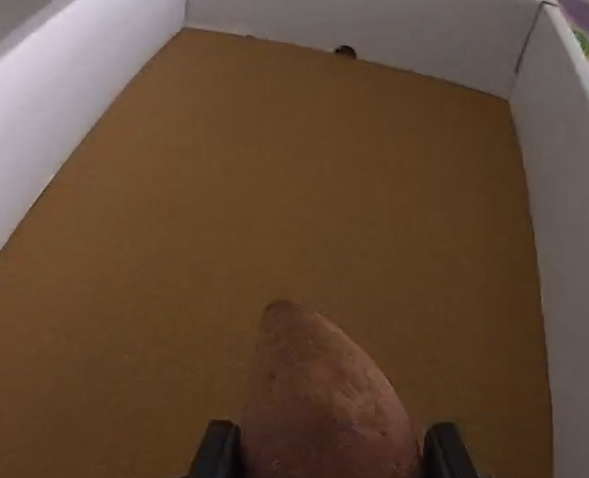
The straight-line distance between the surface at 54,448 and the sweet potato at 329,472 is 15.0 centimetres.
The distance separating the surface at 430,68 and the surface at 359,106 is roughly 7.7 centimetres.
Of the sweet potato at 329,472 and the surface at 477,93, the one sitting further away is the surface at 477,93.
In camera coordinates, the surface at 359,106 has a depth of 38.1 centimetres.
